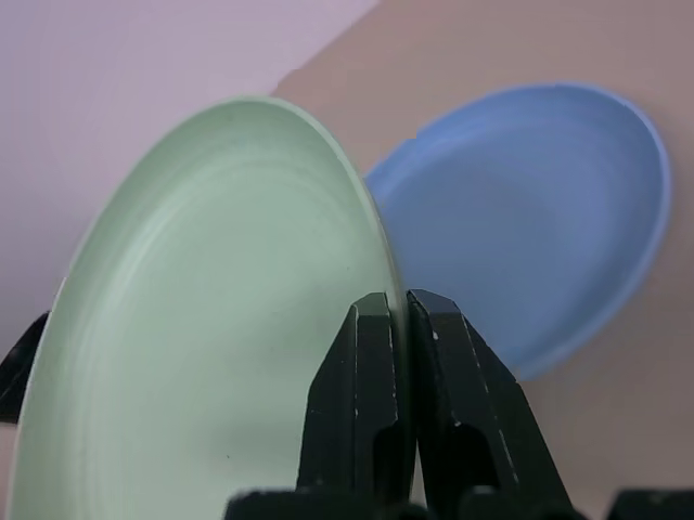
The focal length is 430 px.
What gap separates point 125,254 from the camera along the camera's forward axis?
0.201 meters

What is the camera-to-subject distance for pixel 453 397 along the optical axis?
0.064 m

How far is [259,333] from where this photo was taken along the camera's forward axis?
0.459 feet

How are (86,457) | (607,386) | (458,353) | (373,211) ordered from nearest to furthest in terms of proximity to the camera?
(458,353) < (373,211) < (607,386) < (86,457)

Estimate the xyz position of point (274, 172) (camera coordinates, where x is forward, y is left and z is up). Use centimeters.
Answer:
(15.4, 2.4, 3.2)

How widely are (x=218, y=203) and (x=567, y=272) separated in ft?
0.497

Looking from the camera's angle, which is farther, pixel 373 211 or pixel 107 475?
pixel 107 475

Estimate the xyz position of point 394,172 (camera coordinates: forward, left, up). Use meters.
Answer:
(0.294, -0.037, 0.061)

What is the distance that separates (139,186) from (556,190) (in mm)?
199

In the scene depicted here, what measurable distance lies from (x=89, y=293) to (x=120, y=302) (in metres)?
0.017

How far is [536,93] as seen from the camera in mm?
243

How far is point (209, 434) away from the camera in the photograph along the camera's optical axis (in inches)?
5.64

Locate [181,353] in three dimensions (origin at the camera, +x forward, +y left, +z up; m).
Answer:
(0.166, 0.062, -0.036)

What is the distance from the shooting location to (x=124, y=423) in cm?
17.8

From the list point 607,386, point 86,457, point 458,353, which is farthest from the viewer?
point 86,457

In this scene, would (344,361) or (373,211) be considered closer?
(344,361)

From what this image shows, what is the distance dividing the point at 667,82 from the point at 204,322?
238mm

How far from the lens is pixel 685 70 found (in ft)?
0.654

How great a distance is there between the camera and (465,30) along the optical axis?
0.356m

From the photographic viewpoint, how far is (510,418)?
6.4 centimetres

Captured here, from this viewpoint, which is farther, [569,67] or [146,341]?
[569,67]

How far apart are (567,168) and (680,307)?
91 millimetres

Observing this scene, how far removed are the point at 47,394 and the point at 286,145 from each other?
162 mm
